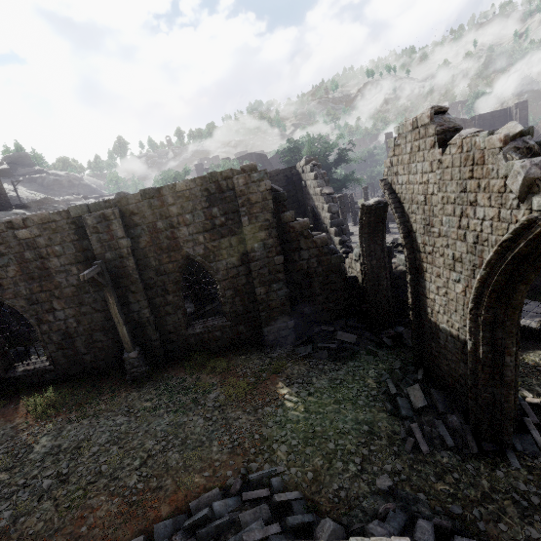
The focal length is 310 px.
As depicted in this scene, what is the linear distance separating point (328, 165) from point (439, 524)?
135 feet

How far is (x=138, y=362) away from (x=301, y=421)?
658 centimetres

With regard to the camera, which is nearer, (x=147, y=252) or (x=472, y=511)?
(x=472, y=511)

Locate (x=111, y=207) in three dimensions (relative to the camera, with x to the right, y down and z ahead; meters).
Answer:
(-5.84, -2.30, 11.38)

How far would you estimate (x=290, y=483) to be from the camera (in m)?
7.19

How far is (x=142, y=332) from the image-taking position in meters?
12.5

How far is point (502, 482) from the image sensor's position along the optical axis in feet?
22.0

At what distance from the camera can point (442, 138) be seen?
6.96 m

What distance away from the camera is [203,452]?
8155 mm

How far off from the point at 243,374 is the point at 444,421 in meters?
6.42

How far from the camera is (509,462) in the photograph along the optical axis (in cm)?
706

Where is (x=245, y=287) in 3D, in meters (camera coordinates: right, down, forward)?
(-1.06, 0.71, 12.82)

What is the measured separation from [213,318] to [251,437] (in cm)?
576

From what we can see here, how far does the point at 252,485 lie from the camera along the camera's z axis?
7.15 metres

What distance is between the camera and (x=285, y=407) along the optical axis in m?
9.43

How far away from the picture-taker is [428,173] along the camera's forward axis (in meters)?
7.50

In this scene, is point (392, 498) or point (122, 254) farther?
point (122, 254)

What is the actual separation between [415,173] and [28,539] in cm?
1217

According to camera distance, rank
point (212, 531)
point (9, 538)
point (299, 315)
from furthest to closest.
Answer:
point (299, 315)
point (9, 538)
point (212, 531)

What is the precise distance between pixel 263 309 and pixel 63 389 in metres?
8.51

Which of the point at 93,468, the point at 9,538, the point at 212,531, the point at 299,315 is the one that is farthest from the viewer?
the point at 299,315

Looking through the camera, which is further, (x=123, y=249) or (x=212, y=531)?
(x=123, y=249)

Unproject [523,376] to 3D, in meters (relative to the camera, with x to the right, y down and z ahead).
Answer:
(7.67, 3.24, 9.53)
